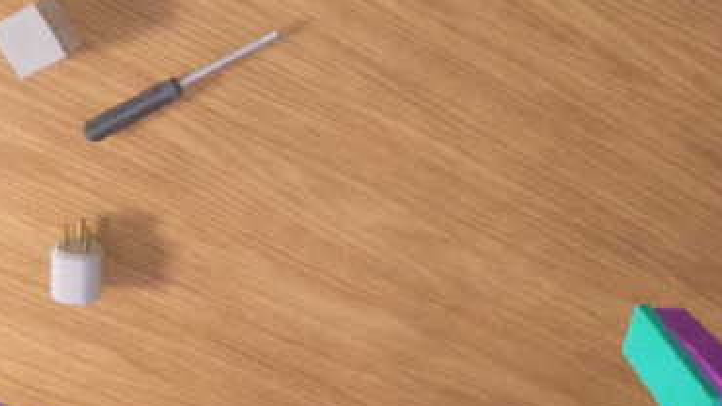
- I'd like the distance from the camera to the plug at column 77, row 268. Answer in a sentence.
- The depth is 41.8 cm.
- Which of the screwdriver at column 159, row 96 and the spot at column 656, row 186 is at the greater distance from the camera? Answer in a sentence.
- The spot at column 656, row 186 is more distant.
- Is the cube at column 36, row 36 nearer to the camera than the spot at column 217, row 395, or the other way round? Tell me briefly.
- The cube at column 36, row 36, it seems.
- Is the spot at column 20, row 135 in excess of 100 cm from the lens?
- No
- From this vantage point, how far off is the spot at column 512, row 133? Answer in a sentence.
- It's 42.8 cm away.
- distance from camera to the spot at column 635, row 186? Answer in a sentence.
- It's about 45.1 cm away.
